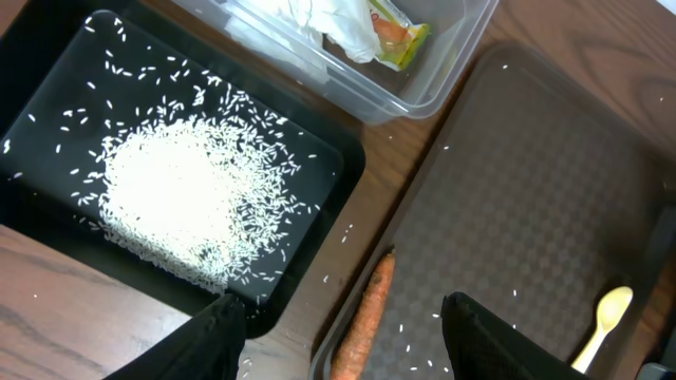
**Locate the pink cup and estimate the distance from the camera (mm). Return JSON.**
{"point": null, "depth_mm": null}

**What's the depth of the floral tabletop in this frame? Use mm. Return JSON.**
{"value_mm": null}

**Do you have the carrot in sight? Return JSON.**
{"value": true}

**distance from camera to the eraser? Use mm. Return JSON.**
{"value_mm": null}

